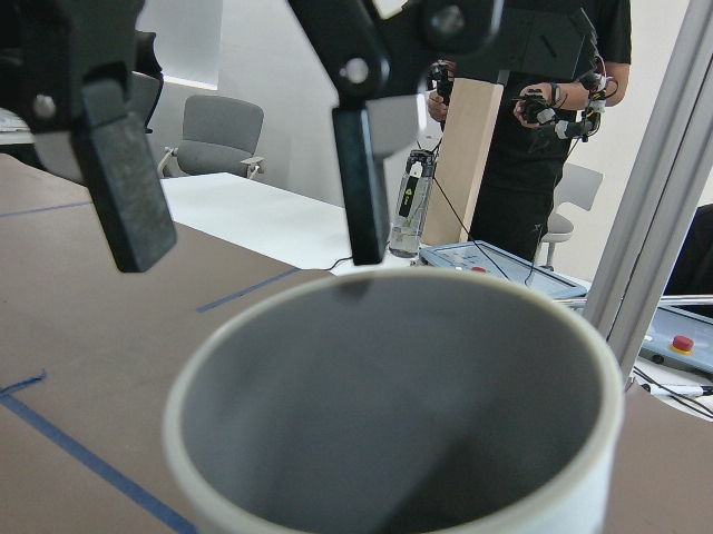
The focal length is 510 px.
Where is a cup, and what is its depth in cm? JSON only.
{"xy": [394, 401], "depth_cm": 14.7}
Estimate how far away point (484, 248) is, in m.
1.198
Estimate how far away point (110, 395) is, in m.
0.419
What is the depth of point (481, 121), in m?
1.155
